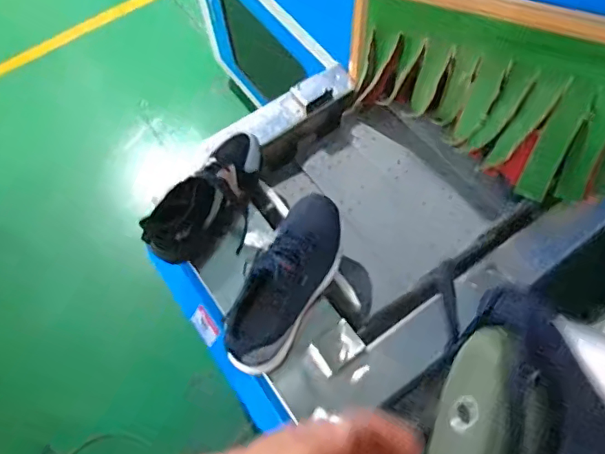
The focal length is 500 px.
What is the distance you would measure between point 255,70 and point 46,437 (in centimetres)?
144.3

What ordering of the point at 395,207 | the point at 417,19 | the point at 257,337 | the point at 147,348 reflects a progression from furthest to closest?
the point at 147,348
the point at 395,207
the point at 417,19
the point at 257,337

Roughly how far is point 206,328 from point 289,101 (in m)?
0.502

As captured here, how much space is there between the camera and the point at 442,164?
40.78 inches

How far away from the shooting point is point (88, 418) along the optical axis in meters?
1.761

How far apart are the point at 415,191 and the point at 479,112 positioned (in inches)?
7.66

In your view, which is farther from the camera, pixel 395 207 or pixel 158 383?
pixel 158 383

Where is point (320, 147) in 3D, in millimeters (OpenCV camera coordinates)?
(40, -175, 1105)

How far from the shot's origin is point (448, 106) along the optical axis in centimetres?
101.4

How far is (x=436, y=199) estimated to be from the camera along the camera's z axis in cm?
102.2

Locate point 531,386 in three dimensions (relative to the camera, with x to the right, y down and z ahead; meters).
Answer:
(0.116, 0.081, 0.256)

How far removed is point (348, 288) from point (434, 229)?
0.235 metres

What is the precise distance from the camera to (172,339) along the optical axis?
1952 mm

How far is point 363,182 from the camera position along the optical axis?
3.509 ft

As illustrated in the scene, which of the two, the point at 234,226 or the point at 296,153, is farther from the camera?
the point at 296,153

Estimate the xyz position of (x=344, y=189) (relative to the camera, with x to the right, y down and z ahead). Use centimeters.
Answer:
(8.8, -7.9, 106.8)

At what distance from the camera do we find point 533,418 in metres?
0.254

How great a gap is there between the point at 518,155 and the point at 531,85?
0.416 ft

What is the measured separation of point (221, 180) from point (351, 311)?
0.334 m

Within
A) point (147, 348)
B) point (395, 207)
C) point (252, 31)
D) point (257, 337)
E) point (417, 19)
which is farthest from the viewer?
point (147, 348)

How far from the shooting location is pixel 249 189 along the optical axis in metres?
0.975

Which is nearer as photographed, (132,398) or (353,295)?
(353,295)

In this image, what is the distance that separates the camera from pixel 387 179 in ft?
3.489
